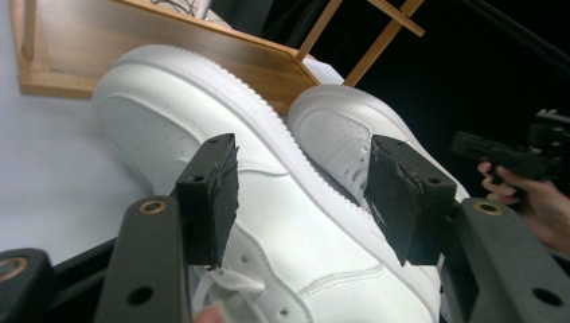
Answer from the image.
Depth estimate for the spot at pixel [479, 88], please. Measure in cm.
roughly 109.8 centimeters
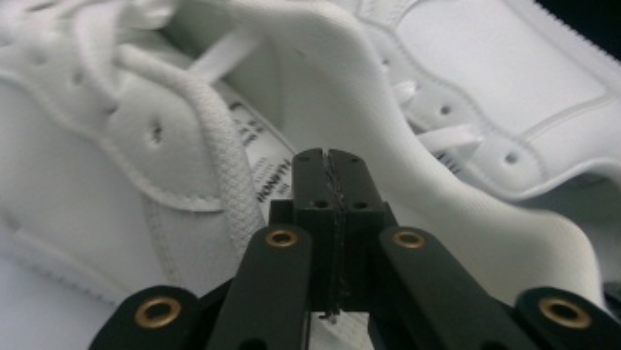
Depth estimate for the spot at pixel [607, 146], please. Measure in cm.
roughly 15.8 centimeters
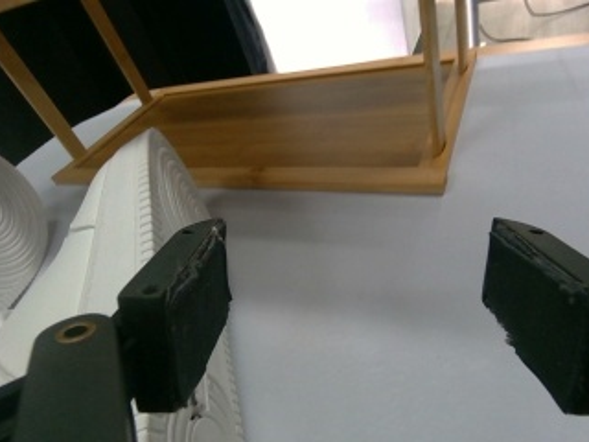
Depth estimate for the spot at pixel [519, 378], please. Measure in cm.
roughly 17.8 centimeters
